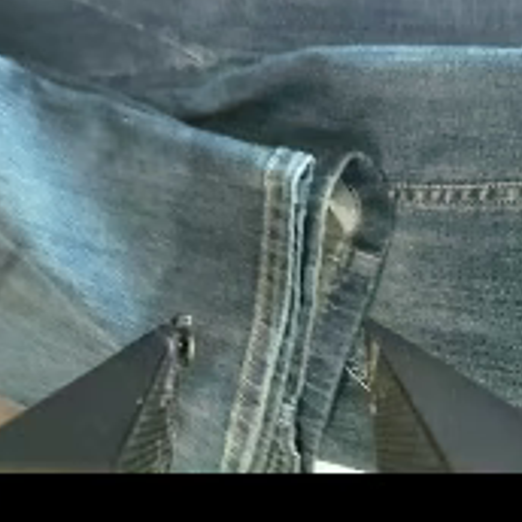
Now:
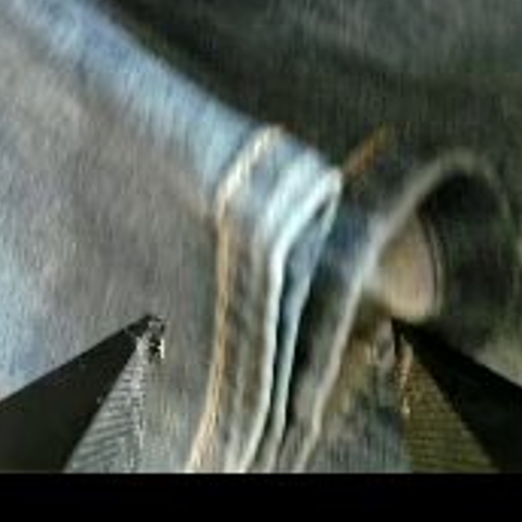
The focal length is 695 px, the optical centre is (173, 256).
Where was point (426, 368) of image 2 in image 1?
on the gripper
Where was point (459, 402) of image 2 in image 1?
on the gripper
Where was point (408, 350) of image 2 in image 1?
on the gripper
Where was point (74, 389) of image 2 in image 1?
on the gripper
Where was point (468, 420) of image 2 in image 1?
on the gripper
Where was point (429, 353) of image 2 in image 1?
on the gripper
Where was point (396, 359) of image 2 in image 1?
on the gripper
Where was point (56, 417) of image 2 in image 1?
on the gripper
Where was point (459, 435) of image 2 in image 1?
on the gripper
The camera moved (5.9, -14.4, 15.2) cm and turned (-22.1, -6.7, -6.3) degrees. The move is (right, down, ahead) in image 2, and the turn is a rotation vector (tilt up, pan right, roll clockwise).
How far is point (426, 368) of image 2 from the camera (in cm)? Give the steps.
In image 1: it moves with the camera, so can't triangulate
Estimated depth ≈ 13.6 cm
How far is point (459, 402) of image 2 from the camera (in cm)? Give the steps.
In image 1: it moves with the camera, so can't triangulate
Estimated depth ≈ 12.2 cm
